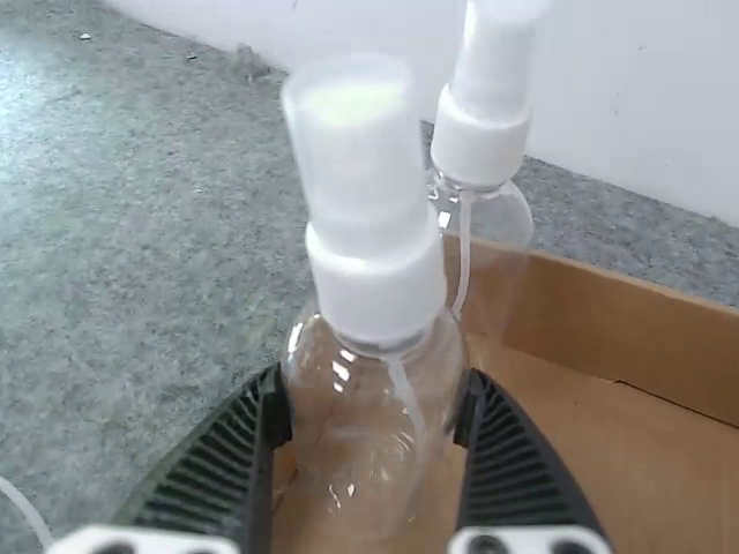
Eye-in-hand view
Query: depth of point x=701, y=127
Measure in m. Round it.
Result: Roughly 0.32 meters from the viewpoint.
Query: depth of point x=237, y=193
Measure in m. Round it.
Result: Roughly 0.32 meters from the viewpoint.
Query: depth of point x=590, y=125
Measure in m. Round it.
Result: Roughly 0.35 meters from the viewpoint.
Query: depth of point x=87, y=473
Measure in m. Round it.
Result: Roughly 0.20 meters from the viewpoint.
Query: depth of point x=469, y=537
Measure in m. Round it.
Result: Roughly 0.08 meters from the viewpoint.
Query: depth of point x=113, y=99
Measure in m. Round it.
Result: Roughly 0.39 meters from the viewpoint.
